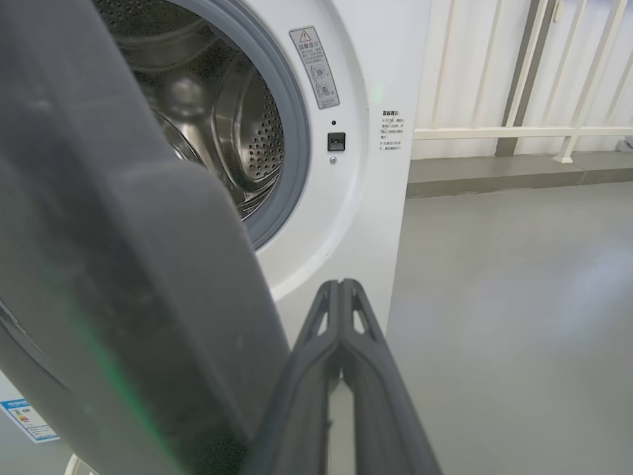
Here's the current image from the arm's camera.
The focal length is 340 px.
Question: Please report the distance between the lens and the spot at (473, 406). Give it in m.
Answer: around 0.599 metres

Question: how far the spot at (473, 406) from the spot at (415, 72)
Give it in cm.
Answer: around 57.1 centimetres

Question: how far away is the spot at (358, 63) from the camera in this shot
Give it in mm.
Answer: around 344 millimetres

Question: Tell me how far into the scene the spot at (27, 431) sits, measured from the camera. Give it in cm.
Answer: around 53.2 centimetres

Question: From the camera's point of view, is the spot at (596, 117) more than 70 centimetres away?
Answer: yes

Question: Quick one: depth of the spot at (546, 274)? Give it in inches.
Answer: around 35.7 inches

